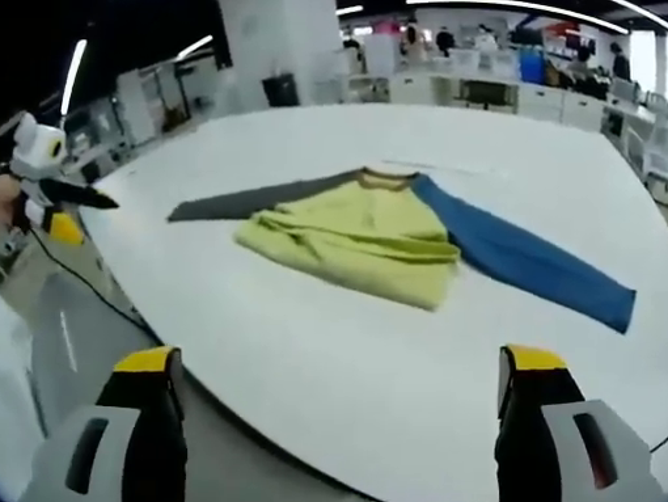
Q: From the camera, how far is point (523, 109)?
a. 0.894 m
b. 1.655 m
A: b. 1.655 m
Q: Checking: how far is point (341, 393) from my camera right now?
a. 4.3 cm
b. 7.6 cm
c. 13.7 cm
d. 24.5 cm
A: d. 24.5 cm
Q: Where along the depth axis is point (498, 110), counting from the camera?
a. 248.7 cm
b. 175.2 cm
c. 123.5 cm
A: a. 248.7 cm
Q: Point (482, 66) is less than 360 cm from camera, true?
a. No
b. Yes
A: b. Yes
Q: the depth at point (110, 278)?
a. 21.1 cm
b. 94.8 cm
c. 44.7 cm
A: c. 44.7 cm
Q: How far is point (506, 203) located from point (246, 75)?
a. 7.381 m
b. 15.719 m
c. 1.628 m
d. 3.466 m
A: d. 3.466 m
